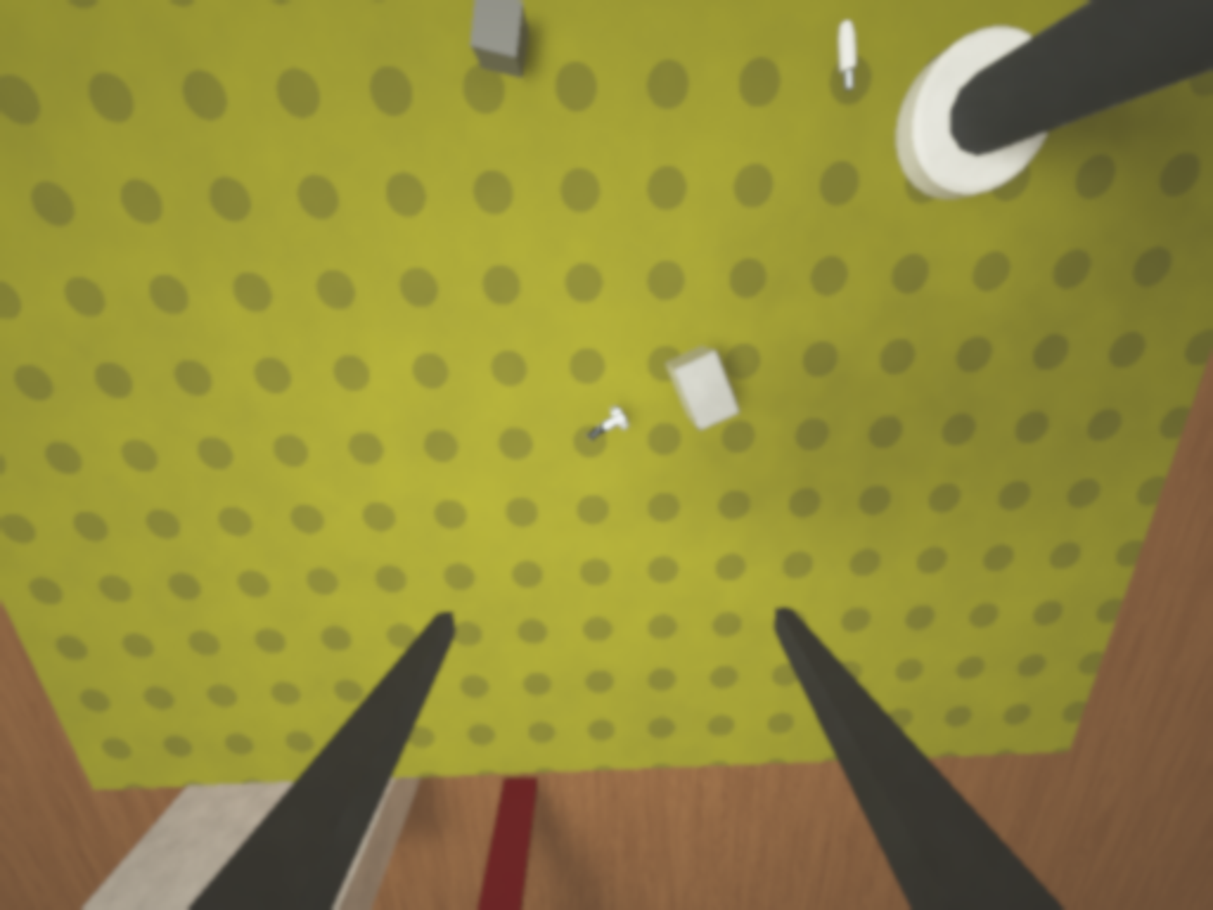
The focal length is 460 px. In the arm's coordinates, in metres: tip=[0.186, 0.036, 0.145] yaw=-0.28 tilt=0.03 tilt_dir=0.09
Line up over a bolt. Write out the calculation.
Bolt: pixel (610, 425)
Going straight down, the gripper lands at: (603, 432)
Gap right in the picture ≈ 0.005 m
Gap up in the picture ≈ 0.006 m
Picture right, in the arm's axes = (cos(yaw), sin(yaw)) = (cos(-0.28), sin(-0.28)) = (0.961, -0.276)
Picture up, in the arm's axes = (-sin(yaw), cos(yaw)) = (0.276, 0.961)
Move = gap right * picture right + gap up * picture up = 0.005 * (0.961, -0.276) + 0.006 * (0.276, 0.961) = (0.006, 0.004) m
Target = tip + move = (0.186, 0.036) + (0.006, 0.004) = (0.192, 0.040) m
Distance to move = sqrt(0.006^2 + 0.004^2) = 0.007 m
Lined up before moving (within 0.02 m)? 0.007 < 0.02, so yes
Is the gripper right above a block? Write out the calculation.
Block: pixel (702, 387)
Going straight down, the gripper lands at: (603, 432)
Gap right in the picture ≈ 0.067 m
Gap up in the picture ≈ 0.039 m
Picture right, in the arm's axes = (cos(yaw), sin(yaw)) = (cos(-0.28), sin(-0.28)) = (0.961, -0.276)
Picture up, in the arm's axes = (-sin(yaw), cos(yaw)) = (0.276, 0.961)
Move = gap right * picture right + gap up * picture up = 0.067 * (0.961, -0.276) + 0.039 * (0.276, 0.961) = (0.075, 0.019) m
Target = tip + move = (0.186, 0.036) + (0.075, 0.019) = (0.261, 0.055) m
Distance to move = sqrt(0.075^2 + 0.019^2) = 0.077 m
Lined up (within 0.02 m)? 0.077 >= 0.02, so no
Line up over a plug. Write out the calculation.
Plug: pixel (846, 53)
Going straight down, the gripper lands at: (603, 432)
Gap right in the picture ≈ 0.159 m
Gap up in the picture ≈ 0.241 m
Picture right, in the arm's axes = (cos(yaw), sin(yaw)) = (cos(-0.28), sin(-0.28)) = (0.961, -0.276)
Picture up, in the arm's axes = (-sin(yaw), cos(yaw)) = (0.276, 0.961)
Move = gap right * picture right + gap up * picture up = 0.159 * (0.961, -0.276) + 0.241 * (0.276, 0.961) = (0.219, 0.188) m
Target = tip + move = (0.186, 0.036) + (0.219, 0.188) = (0.405, 0.224) m
Distance to move = sqrt(0.219^2 + 0.188^2) = 0.289 m
Lined up before moving (within 0.02 m)? 0.289 >= 0.02, so no
